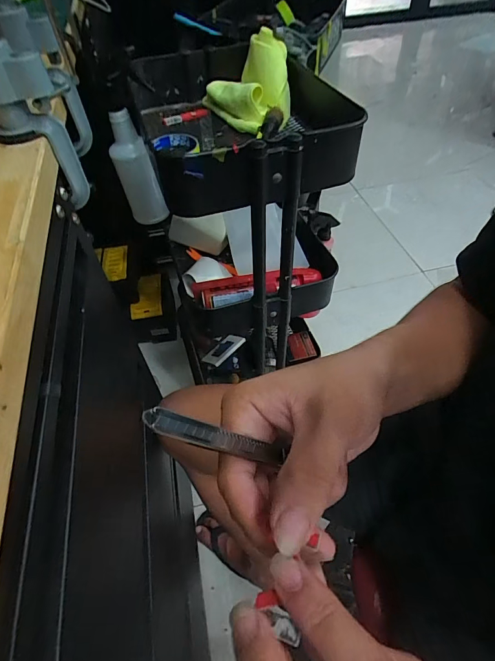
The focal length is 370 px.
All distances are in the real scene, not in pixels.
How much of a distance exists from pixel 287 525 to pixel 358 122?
1.639 feet

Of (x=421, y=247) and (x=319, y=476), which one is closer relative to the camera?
(x=319, y=476)

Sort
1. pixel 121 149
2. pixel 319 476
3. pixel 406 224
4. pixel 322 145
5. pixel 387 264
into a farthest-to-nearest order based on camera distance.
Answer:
pixel 406 224, pixel 387 264, pixel 121 149, pixel 322 145, pixel 319 476

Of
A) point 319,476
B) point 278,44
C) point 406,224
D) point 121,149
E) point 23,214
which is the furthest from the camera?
point 406,224

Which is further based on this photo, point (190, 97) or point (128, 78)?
point (190, 97)

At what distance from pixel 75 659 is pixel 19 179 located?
61.5 centimetres

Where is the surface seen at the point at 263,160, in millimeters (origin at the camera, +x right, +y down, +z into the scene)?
(21, -213, 464)

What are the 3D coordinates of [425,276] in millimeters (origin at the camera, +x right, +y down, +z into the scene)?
(655, -199, 1365)

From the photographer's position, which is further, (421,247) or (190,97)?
(421,247)

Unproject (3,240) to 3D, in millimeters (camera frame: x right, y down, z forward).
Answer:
(-164, -60, 250)

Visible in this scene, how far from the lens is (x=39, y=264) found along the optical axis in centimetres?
26.9

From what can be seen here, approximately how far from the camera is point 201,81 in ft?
2.477

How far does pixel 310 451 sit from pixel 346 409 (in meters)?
0.030

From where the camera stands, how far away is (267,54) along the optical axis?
58.4 centimetres

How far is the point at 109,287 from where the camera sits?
110.1 cm

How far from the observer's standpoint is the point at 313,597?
0.140 m

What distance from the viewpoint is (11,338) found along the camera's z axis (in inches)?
8.08

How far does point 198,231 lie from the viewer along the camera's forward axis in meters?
0.821

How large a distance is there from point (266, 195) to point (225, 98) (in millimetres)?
296

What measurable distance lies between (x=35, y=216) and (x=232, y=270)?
1.889 ft

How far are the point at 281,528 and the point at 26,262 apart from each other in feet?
0.737

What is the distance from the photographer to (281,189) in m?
0.512

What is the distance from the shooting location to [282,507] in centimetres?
15.8
